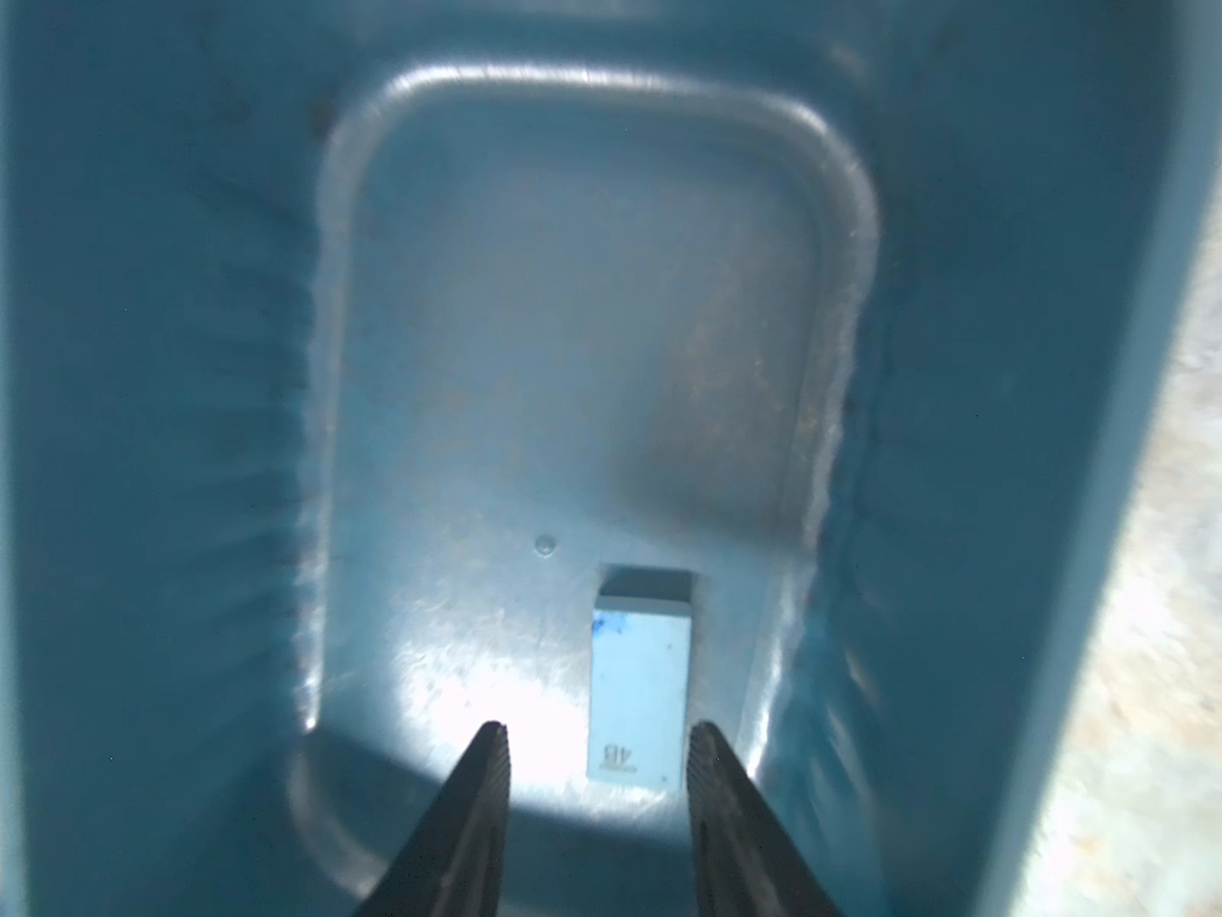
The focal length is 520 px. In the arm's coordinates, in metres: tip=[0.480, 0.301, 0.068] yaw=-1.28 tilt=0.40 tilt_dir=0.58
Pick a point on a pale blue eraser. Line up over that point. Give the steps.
Pale blue eraser: pixel (643, 628)
Where the gripper would land: (621, 667)
Offset right in the image: about 0.006 m
Offset up in the image: about 0.010 m
Image right, in the arm's axes = (cos(yaw), sin(yaw)) = (cos(-1.28), sin(-1.28)) = (0.287, -0.958)
Image up, in the arm's axes = (-sin(yaw), cos(yaw)) = (0.958, 0.287)
Move = offset right * image right + offset up * image up = 0.006 * (0.287, -0.958) + 0.010 * (0.958, 0.287) = (0.011, -0.003) m
New position = tip + move = (0.480, 0.301) + (0.011, -0.003) = (0.491, 0.298) m
Distance to move = sqrt(0.011^2 + (-0.003)^2) = 0.011 m
Lined up before the move (within 0.02 m)? 0.011 < 0.02, so yes
